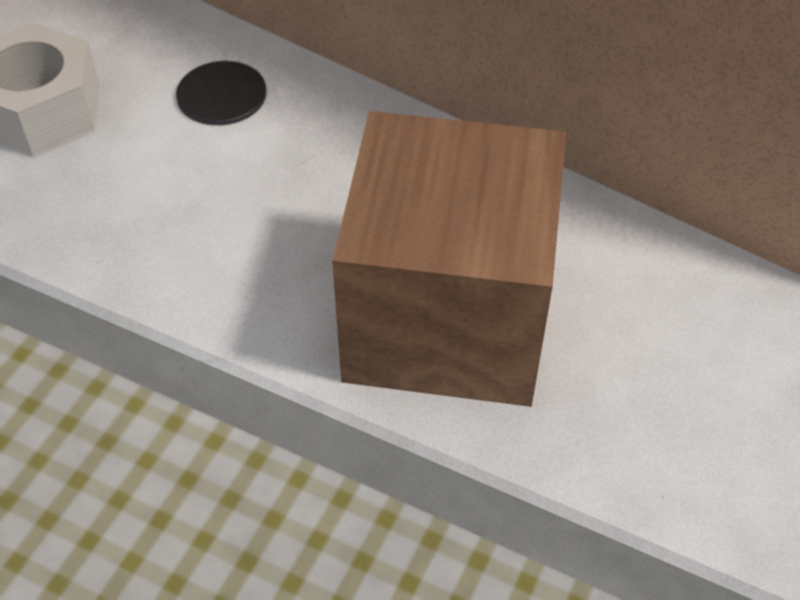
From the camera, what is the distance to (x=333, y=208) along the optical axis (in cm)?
29.8

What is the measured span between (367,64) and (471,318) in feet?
0.385

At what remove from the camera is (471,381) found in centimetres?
25.5

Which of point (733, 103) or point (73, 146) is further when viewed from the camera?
point (73, 146)

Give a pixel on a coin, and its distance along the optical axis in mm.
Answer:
(221,93), 322 mm

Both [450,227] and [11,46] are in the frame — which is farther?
[11,46]

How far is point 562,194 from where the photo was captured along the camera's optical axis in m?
0.301

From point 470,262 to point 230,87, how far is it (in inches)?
4.99

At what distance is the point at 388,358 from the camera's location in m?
0.253

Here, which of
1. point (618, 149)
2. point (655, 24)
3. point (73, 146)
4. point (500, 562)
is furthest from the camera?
point (500, 562)

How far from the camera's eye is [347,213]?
23.6 centimetres

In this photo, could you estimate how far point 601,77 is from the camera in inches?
10.92

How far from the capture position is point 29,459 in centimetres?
133.1

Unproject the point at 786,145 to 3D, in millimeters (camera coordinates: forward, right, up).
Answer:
(259, 89, 36)

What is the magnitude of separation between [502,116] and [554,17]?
40 mm

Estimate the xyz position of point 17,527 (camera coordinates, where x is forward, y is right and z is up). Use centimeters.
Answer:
(127.7, -43.6, -25.9)

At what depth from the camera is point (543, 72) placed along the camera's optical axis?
0.288m
